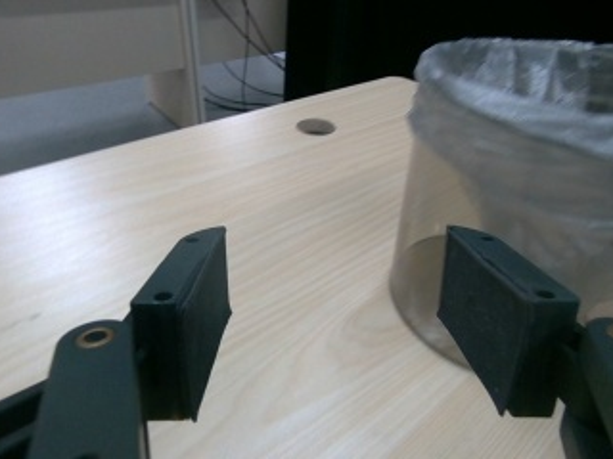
Check whether the distance from the camera to the surface at column 190, row 60 exceeds 2300 millimetres.
No

Do you think the surface at column 175, row 341 or the surface at column 282, row 255 is closer to the camera?
The surface at column 175, row 341

How much distance separates the camera from the surface at column 106, row 169, in mm?
419 millimetres

How far into the scene is the surface at column 311, row 222, counting from the camera, in mm?
368 millimetres

please estimate depth for the surface at column 8, row 224
Give it in mm.
342 millimetres

I need to know if the surface at column 87, row 94 is closer than 4000 millimetres to the camera.
Yes

